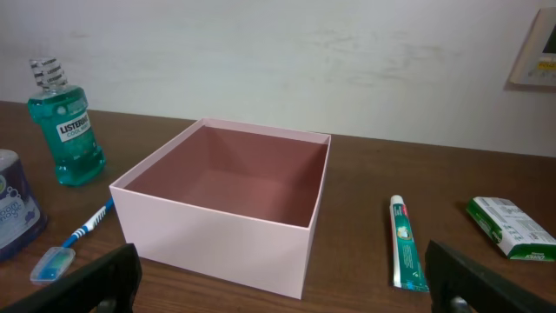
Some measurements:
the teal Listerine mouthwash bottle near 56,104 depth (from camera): 363 millimeters.
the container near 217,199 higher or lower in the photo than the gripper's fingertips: Higher.
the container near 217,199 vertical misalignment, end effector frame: 152 millimeters down.
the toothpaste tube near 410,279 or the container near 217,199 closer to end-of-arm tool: The toothpaste tube.
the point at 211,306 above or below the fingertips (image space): Below.
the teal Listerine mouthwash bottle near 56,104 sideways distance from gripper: 286 millimeters left.
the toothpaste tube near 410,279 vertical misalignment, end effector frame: 161 millimeters down.
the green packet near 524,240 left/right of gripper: Right.
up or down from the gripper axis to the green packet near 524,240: Down.
